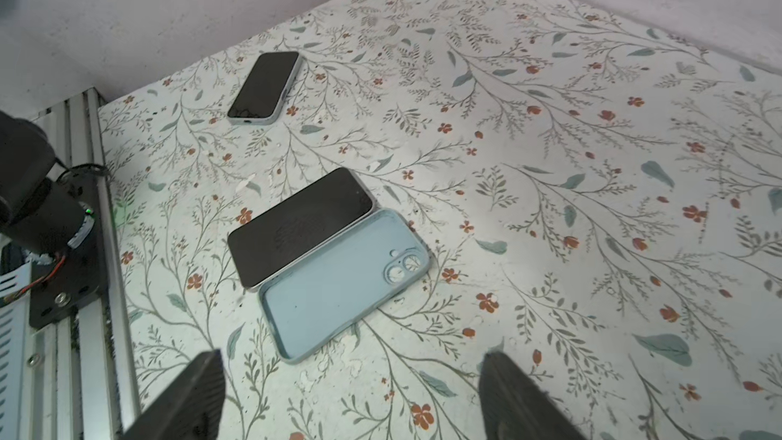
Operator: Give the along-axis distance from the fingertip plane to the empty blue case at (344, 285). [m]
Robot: 0.185 m in the pointing direction.
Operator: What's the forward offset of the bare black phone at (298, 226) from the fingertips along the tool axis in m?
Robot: It's 0.242 m.
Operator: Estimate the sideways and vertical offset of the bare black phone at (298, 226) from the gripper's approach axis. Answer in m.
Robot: You'd move 0.053 m left and 0.127 m down.
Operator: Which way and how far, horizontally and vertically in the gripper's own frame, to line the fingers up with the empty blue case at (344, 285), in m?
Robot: The gripper should go 0.006 m left and 0.148 m down.
